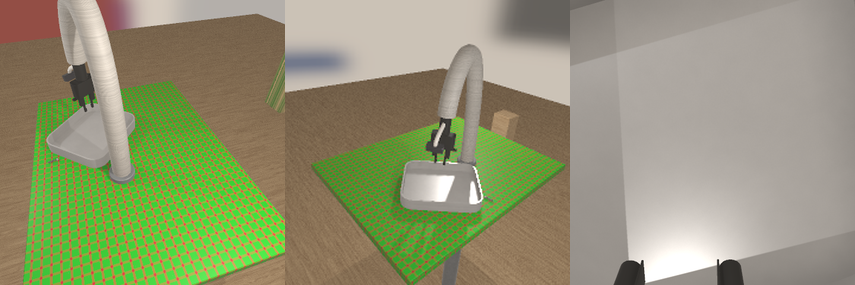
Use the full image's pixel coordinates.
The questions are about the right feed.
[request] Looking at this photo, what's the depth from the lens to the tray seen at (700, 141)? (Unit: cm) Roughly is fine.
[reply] 23 cm
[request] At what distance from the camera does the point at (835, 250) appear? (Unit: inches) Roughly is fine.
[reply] 10 in
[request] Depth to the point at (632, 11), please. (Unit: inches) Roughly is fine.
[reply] 8 in
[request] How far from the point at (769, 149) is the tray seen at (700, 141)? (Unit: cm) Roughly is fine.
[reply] 5 cm
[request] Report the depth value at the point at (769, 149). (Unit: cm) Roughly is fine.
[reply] 23 cm
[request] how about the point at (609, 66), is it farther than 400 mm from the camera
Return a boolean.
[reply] false
